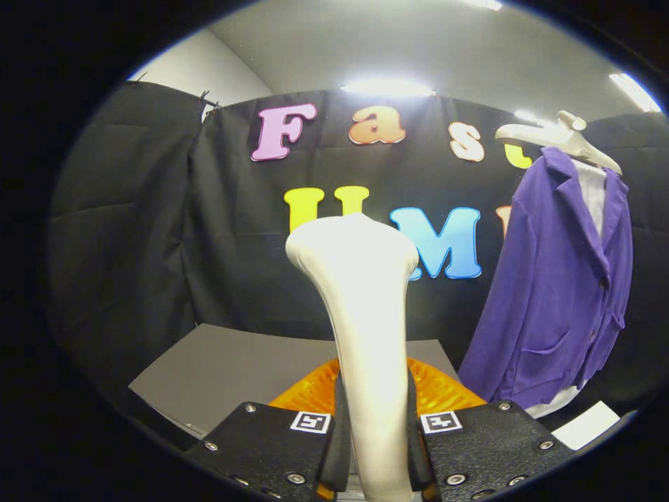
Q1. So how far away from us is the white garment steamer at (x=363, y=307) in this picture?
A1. Close to 0.115 m.

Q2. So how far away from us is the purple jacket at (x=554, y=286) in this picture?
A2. Close to 0.219 m.

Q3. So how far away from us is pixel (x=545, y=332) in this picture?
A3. Close to 0.222 m.

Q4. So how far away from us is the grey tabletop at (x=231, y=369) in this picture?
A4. Close to 0.305 m.

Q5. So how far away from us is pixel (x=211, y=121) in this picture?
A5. Close to 0.792 m.

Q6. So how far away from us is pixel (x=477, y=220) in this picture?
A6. Close to 0.770 m.

